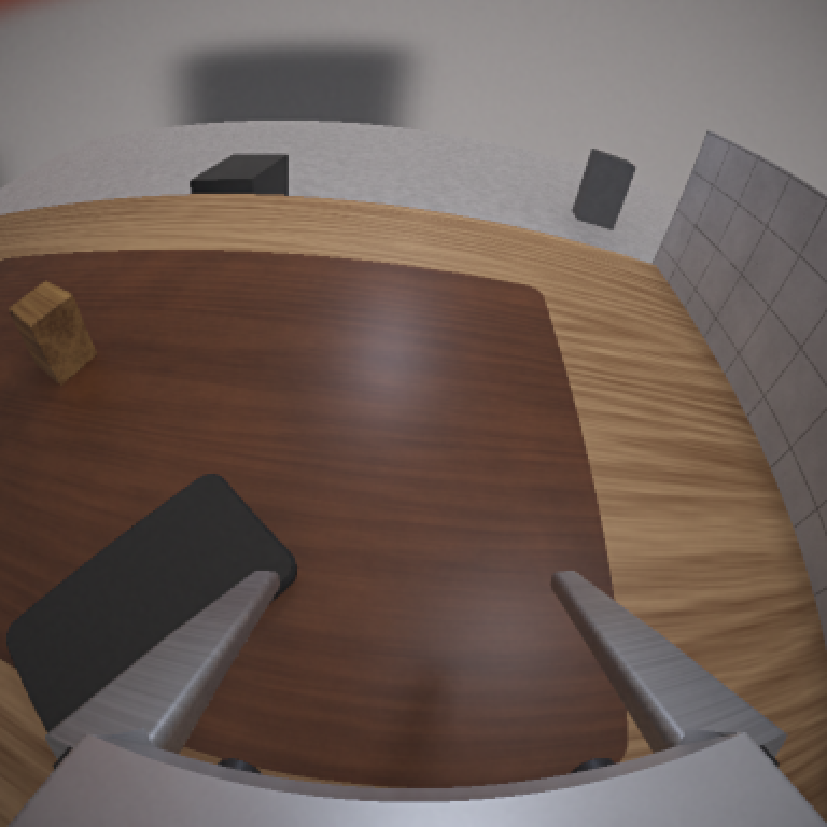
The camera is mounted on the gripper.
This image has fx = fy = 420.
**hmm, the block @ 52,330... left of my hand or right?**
left

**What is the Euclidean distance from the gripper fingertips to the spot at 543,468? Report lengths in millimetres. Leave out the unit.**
145

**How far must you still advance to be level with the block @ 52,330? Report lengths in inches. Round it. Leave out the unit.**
4

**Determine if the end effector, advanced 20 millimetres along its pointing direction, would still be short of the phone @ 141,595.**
yes

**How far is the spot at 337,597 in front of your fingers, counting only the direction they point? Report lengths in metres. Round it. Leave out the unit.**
0.06

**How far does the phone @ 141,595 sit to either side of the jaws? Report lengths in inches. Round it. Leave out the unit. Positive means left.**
+5

